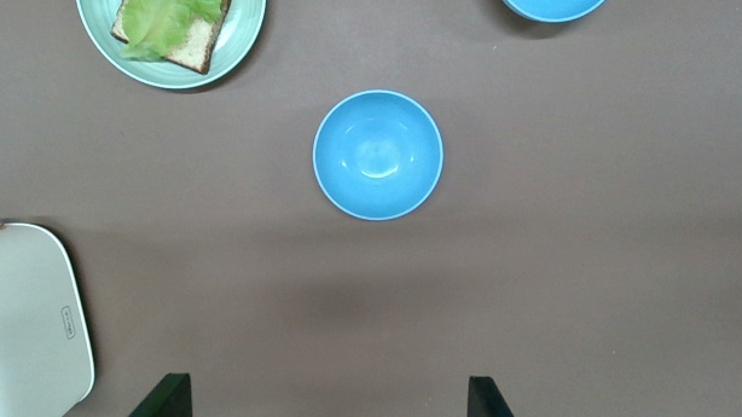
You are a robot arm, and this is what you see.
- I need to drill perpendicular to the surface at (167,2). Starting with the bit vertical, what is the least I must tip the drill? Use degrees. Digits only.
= 5
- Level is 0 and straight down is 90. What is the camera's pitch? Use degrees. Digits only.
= 80
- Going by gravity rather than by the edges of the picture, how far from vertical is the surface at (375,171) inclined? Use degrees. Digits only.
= 88
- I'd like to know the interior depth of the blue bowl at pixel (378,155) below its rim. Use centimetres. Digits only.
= 3.2
